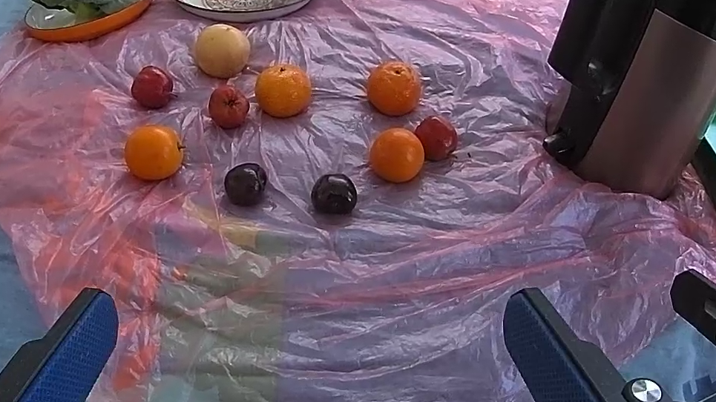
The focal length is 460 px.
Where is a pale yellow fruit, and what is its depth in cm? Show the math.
Position in the image: (220, 49)
Endpoints: (195, 42), (247, 60)
Apparent size = √((247 − 195)² + (60 − 42)²) = 55 px
True size ≈ 5.1 cm
Depth = focal length × true size / apparent size = 460 × 5.1 / 55 = 42.7 cm
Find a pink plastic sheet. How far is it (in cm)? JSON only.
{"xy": [356, 334], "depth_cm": 23.2}
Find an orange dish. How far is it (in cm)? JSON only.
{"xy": [35, 22], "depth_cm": 47.3}
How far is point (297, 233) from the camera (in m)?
0.28
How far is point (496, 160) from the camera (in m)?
0.33
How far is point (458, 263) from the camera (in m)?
0.26
